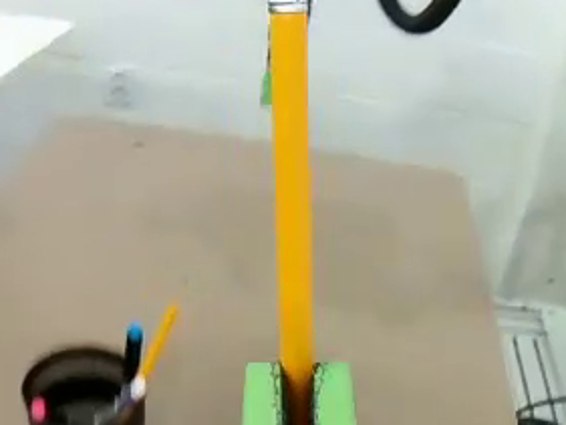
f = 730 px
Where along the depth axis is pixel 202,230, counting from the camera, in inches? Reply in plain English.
Seen from the camera, pixel 202,230 lies at a depth of 31.7 in.

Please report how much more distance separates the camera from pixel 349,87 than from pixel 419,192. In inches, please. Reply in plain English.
From the viewpoint, pixel 349,87 is farther than pixel 419,192 by approximately 38.4 in.

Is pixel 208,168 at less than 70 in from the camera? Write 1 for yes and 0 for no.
1

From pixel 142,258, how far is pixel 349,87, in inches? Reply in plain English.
The distance separating pixel 142,258 and pixel 349,87 is roughly 50.6 in.

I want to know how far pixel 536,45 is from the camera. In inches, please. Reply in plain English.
Along the camera's viewing axis, pixel 536,45 is 70.5 in out.

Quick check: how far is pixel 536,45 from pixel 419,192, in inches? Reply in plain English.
distance from pixel 536,45 to pixel 419,192 is roughly 41.2 in

